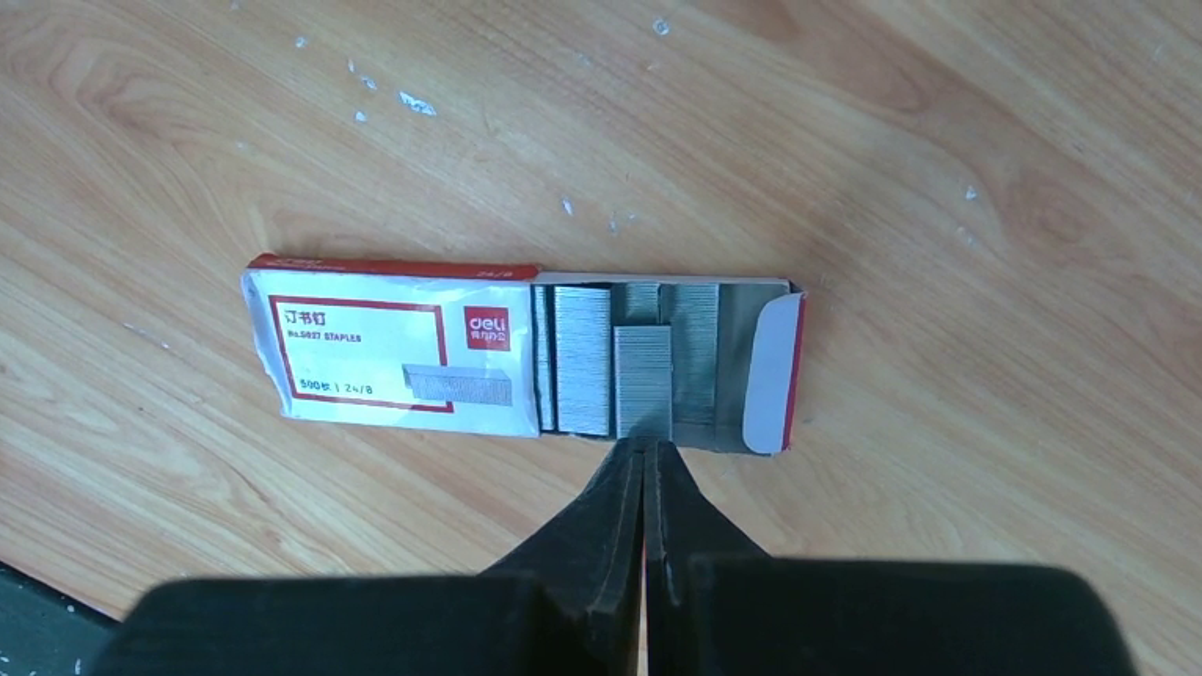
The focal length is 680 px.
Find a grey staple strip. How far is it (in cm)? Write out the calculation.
Pixel: (644, 377)
Endpoints: (614, 381), (670, 381)
Span in the image = 670 − 614 = 56 px
True span ≈ 1.3 cm
Depth = focal length × true span / span in the image = 680 × 1.3 / 56 = 15.8 cm
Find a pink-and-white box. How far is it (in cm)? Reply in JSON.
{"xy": [408, 353], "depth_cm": 15.3}
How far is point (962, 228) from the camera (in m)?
0.136
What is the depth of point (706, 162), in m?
0.138
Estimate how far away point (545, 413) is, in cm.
15.7
